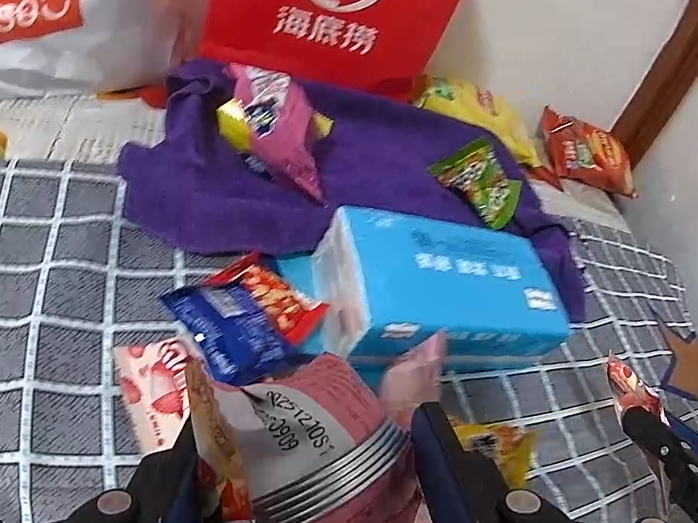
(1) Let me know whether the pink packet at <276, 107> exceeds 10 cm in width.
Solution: no
